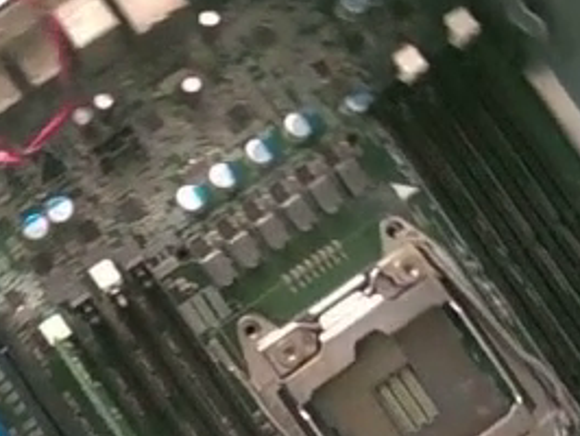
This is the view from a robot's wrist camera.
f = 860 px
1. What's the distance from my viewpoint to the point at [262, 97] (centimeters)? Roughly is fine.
29 cm
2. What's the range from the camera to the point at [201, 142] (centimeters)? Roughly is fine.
28 cm
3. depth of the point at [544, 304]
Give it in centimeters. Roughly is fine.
29 cm
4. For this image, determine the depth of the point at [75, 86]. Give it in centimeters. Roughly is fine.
28 cm
